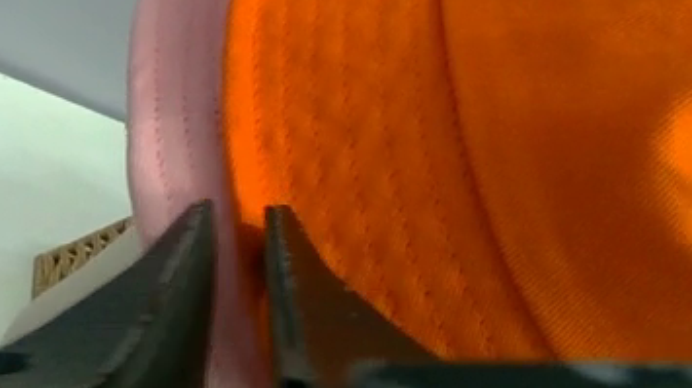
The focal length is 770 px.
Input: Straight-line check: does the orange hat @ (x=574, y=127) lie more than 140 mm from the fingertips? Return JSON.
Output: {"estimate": false}
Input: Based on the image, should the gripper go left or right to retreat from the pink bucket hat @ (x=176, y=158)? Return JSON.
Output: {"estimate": "right"}
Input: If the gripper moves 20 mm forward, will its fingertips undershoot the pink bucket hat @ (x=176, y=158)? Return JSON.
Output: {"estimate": false}
